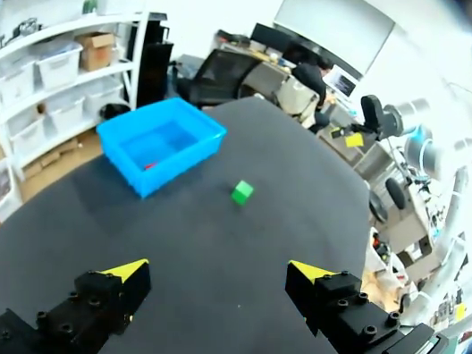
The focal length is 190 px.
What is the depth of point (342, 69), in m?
1.953
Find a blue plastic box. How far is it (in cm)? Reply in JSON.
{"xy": [153, 142], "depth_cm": 40.8}
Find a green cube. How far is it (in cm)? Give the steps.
Position in the image: (242, 191)
Opposite edges: (236, 201), (248, 183)
Apparent span = sqrt((248 - 236)^2 + (201 - 183)^2) = 22 px
True span ≈ 4.5 cm
Distance from the camera = focal length * true span / apparent span = 190 * 4.5 / 22 = 38.9 cm
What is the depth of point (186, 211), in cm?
33.5
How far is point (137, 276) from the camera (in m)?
0.098
